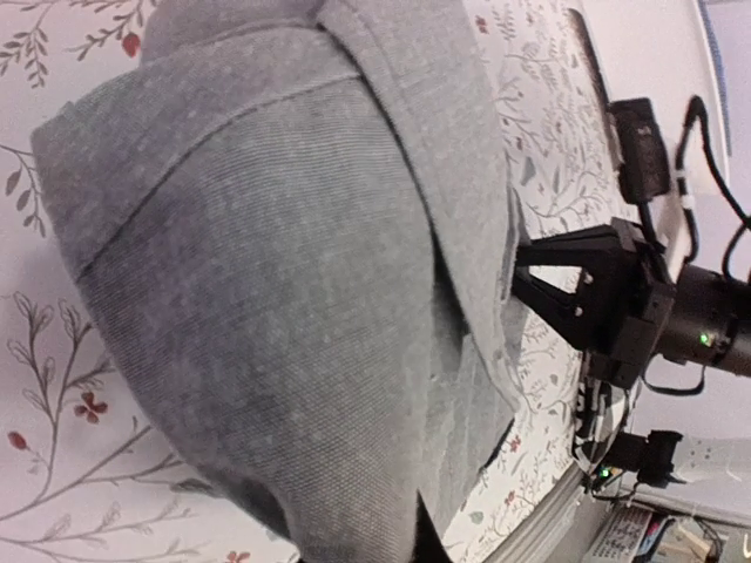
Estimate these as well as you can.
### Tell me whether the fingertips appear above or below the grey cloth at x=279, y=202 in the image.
below

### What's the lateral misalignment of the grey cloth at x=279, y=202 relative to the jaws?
1.5cm to the left

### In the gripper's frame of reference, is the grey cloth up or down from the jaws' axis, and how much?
7.1cm up

